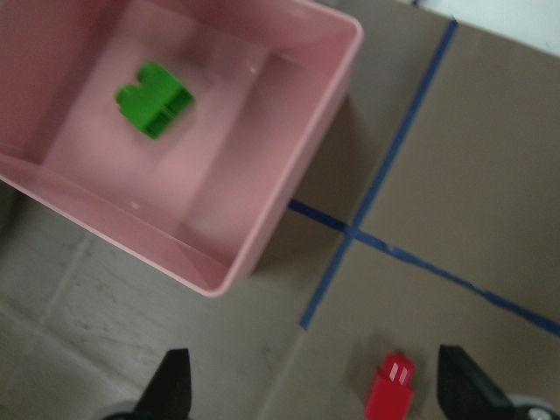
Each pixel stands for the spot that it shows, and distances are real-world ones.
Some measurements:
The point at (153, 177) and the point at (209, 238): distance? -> They're about 9.1 cm apart.
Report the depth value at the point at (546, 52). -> Estimated at 38.3 cm.
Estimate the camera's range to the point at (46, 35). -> I'd say 43.0 cm.
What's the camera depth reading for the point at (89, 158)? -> It's about 44.6 cm away.
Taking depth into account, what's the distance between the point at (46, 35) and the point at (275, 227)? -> Close to 31.8 cm.
